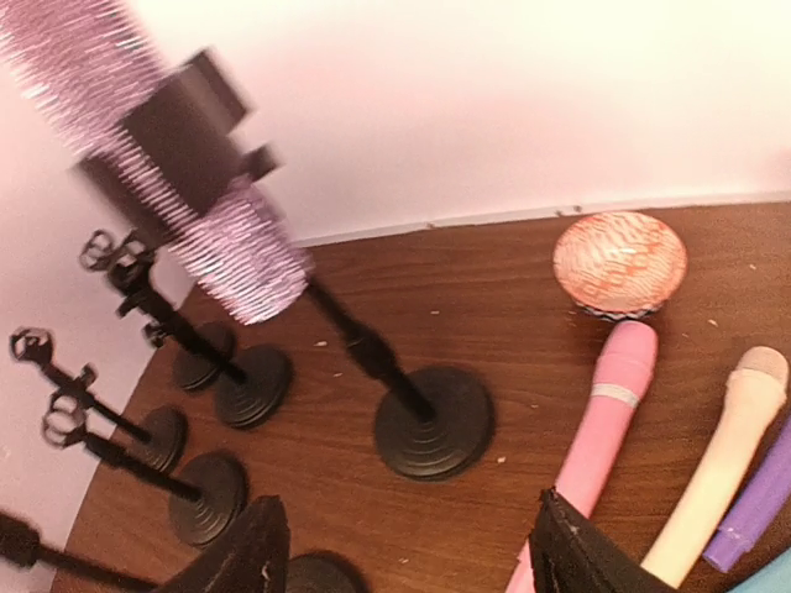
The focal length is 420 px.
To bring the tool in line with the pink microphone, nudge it right.
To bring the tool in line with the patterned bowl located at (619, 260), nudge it right.
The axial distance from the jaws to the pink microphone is 17 centimeters.
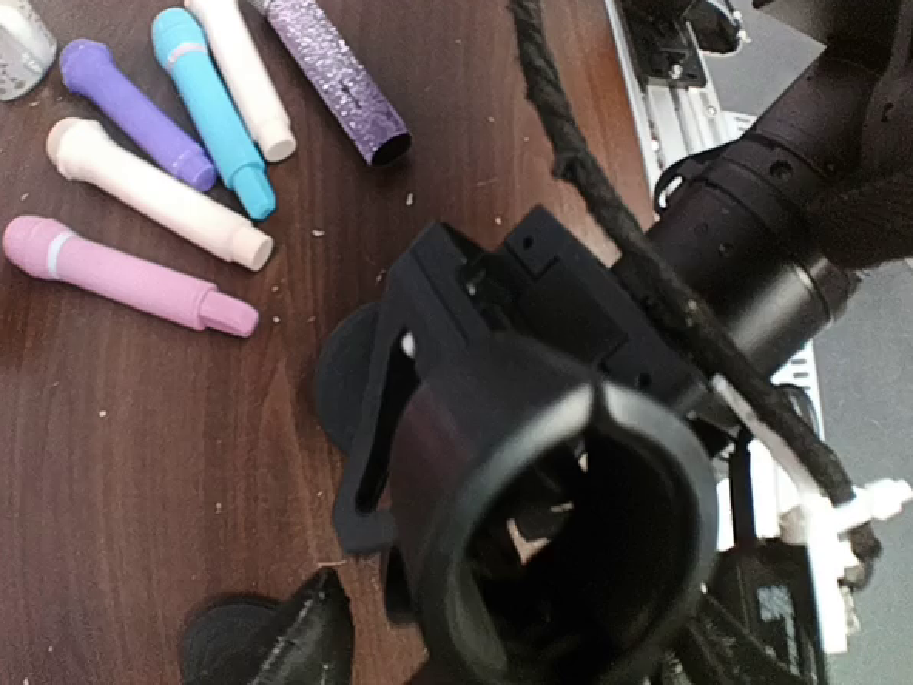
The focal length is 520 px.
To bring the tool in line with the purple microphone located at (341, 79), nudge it left.
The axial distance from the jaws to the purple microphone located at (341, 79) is 32 centimeters.
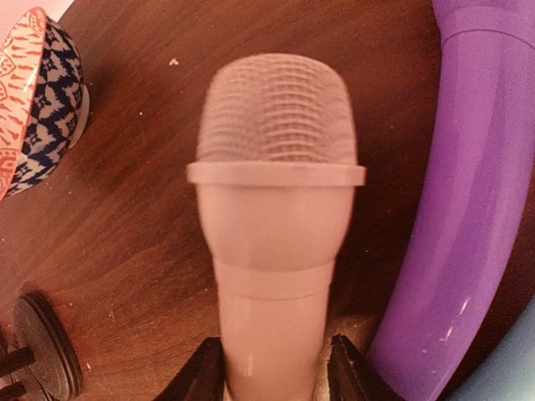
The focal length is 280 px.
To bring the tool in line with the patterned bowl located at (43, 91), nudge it left.
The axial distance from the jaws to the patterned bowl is 4 centimeters.
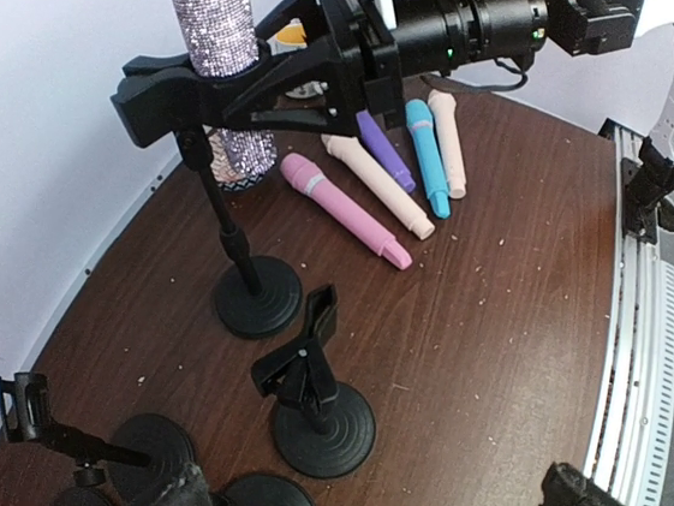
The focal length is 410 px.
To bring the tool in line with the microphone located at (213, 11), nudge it left.
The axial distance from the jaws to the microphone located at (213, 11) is 14 centimeters.
